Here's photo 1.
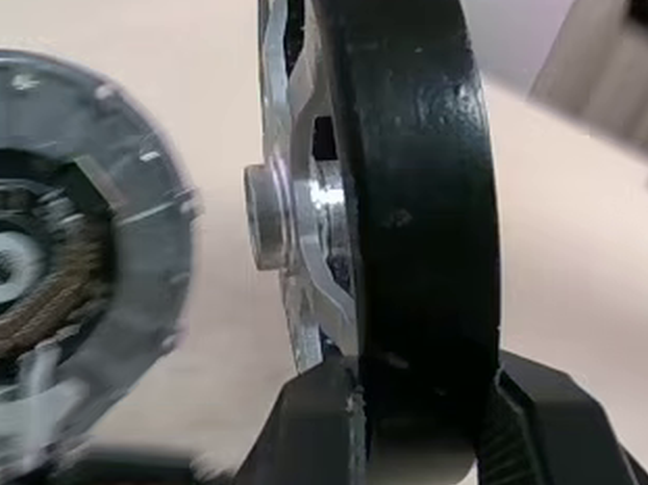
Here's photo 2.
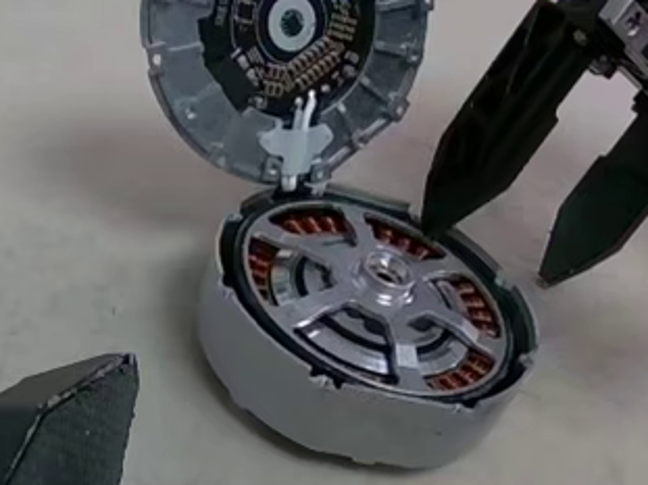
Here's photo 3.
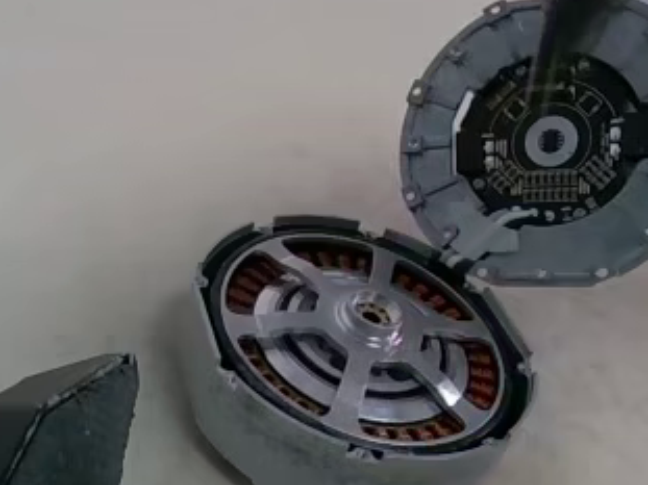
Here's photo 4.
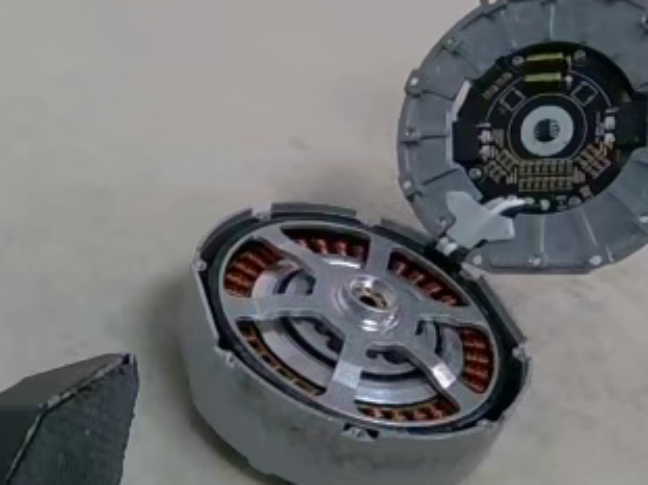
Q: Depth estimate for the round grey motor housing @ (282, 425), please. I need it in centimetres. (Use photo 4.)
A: around 19.3cm
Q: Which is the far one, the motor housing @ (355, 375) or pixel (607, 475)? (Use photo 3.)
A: pixel (607, 475)
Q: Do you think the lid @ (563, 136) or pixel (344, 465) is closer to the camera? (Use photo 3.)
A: pixel (344, 465)
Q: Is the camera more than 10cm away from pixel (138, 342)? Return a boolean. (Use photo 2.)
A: true
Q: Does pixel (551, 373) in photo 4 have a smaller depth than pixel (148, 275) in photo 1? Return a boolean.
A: false
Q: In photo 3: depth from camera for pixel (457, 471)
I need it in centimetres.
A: around 20.1cm
